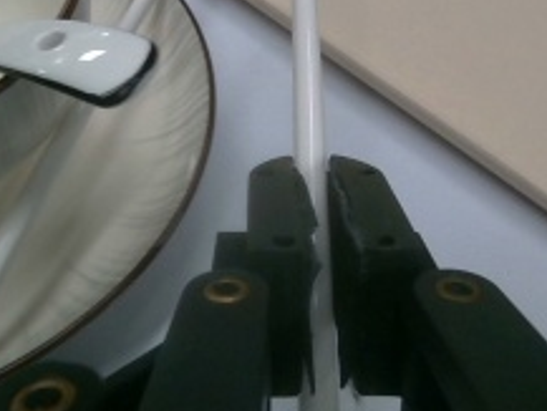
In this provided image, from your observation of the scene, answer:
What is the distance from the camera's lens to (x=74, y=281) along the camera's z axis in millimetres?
153

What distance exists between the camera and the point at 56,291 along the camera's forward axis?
0.15 metres

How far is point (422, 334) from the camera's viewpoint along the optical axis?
2.75 inches

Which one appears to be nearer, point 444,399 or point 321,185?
point 444,399

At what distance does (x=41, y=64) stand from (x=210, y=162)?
0.313 feet

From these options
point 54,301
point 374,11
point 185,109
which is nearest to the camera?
point 54,301

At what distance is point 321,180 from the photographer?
109 mm

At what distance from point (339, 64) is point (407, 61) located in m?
0.03

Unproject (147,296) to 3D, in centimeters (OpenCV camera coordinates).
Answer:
(-3.8, 2.7, 16.7)

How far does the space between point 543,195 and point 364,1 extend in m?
0.11

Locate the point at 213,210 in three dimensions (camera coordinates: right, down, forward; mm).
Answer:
(-20, 1, 184)

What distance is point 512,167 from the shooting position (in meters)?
0.20

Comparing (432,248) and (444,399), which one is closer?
(444,399)

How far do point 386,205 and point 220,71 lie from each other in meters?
0.14

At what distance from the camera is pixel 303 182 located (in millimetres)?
100

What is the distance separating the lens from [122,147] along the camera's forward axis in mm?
179

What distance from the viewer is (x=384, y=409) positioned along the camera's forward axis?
16.4 cm

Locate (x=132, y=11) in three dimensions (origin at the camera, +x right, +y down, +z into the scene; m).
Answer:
(-0.050, -0.068, 0.187)

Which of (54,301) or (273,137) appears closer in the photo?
(54,301)

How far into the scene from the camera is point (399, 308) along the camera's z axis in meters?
0.08

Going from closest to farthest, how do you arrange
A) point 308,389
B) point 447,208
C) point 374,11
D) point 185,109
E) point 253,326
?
point 253,326 < point 308,389 < point 185,109 < point 447,208 < point 374,11

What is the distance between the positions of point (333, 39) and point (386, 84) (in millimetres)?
35
